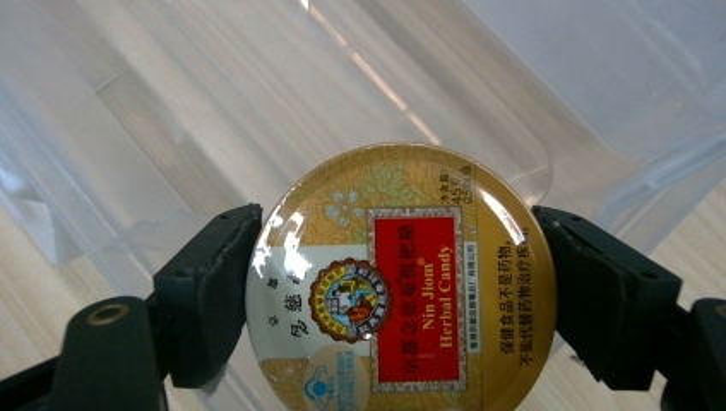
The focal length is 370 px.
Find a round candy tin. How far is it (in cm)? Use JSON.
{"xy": [401, 303], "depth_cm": 7.0}
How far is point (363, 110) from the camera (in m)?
0.213
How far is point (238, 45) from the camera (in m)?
0.215
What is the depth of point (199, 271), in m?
0.063
